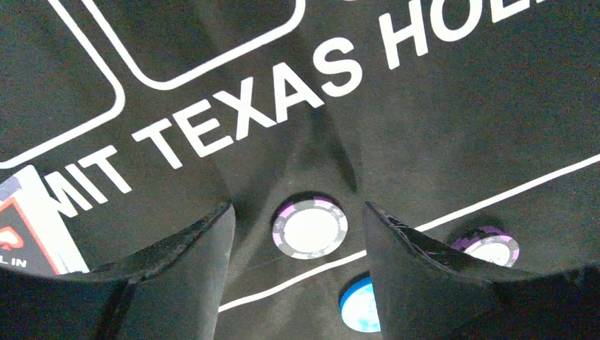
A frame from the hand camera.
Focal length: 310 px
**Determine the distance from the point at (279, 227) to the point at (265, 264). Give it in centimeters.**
~3.1 cm

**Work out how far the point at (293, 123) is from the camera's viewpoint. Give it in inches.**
~5.3 in

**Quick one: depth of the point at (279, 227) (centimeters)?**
~15.5 cm

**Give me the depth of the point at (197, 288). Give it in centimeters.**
~9.5 cm

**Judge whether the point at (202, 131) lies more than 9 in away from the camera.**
no

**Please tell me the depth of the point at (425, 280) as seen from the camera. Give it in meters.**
~0.072 m

